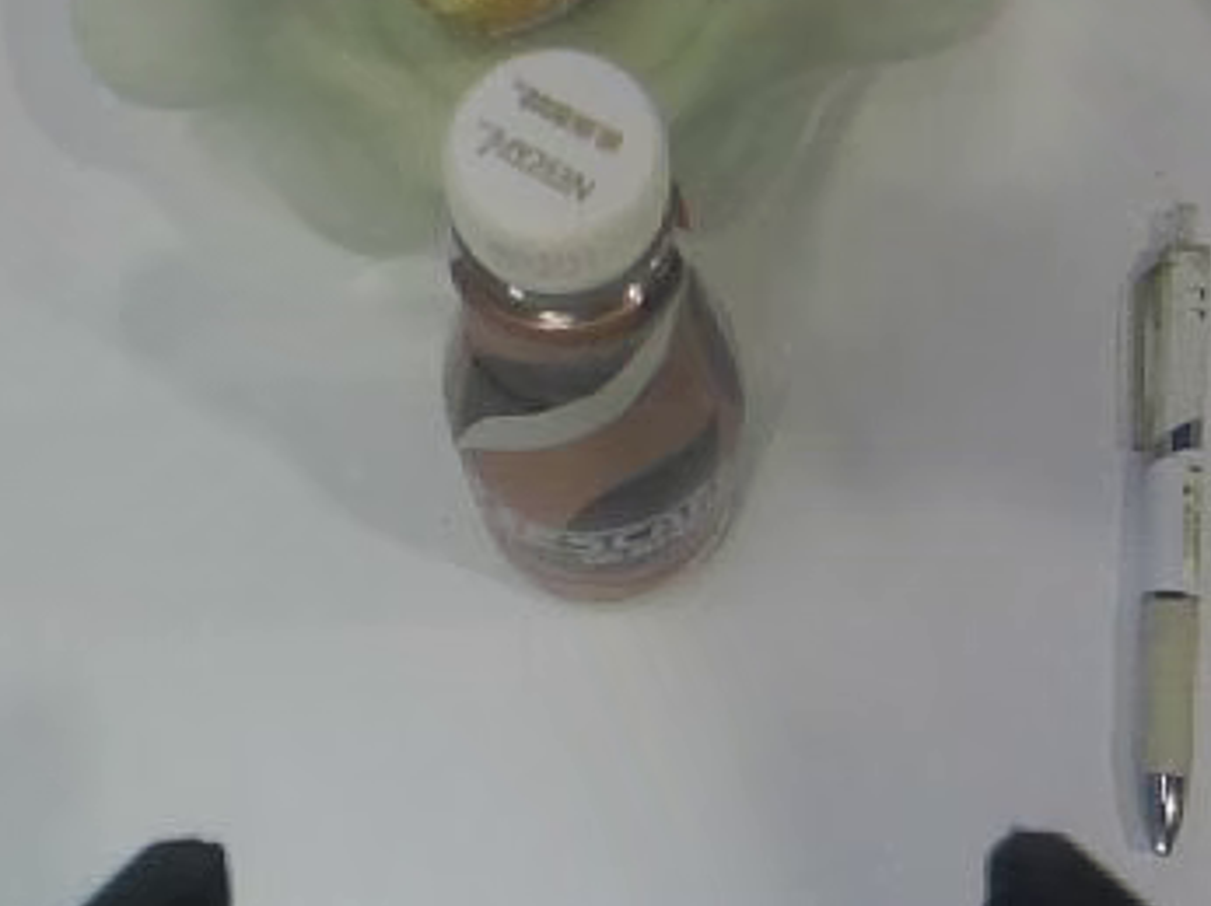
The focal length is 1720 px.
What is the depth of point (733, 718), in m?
0.38
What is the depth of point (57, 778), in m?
0.38
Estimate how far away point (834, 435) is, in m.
0.40
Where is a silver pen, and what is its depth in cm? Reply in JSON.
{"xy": [1177, 285], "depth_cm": 39.5}
